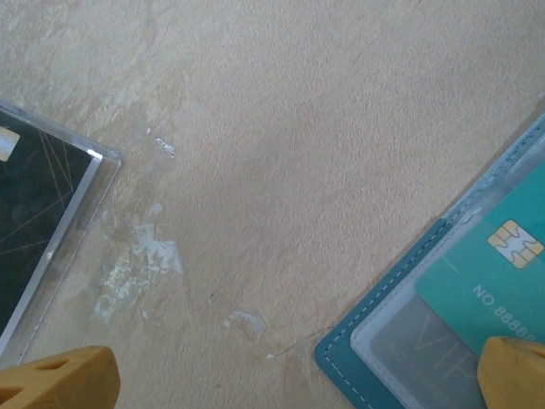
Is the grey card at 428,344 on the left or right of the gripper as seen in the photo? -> Right.
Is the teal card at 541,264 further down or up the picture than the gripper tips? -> In the picture, the teal card at 541,264 appears further up.
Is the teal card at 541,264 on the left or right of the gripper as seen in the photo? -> Right.
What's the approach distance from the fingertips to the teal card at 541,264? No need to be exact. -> Roughly 1 cm.
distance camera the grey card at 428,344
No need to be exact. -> Somewhere near 10 cm.
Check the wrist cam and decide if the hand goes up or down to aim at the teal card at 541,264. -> It has to go up to point at the teal card at 541,264.
